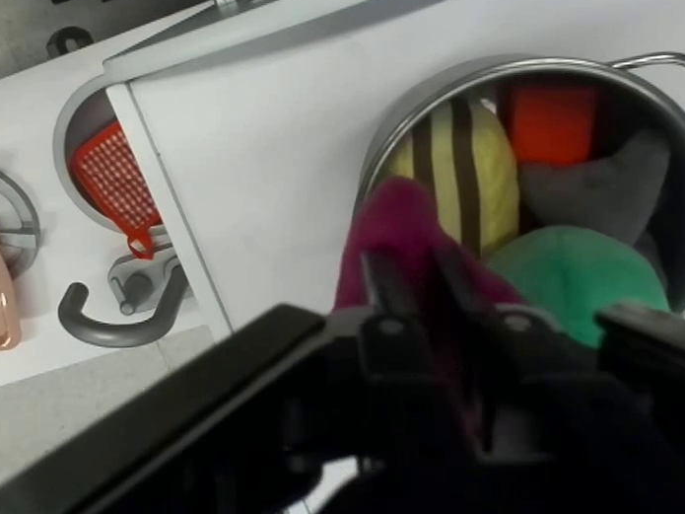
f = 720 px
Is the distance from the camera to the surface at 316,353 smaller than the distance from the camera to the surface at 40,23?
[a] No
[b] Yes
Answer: b
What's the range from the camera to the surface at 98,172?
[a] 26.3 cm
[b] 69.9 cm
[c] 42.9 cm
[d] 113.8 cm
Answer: b
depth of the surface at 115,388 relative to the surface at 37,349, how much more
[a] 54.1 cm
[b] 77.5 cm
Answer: a
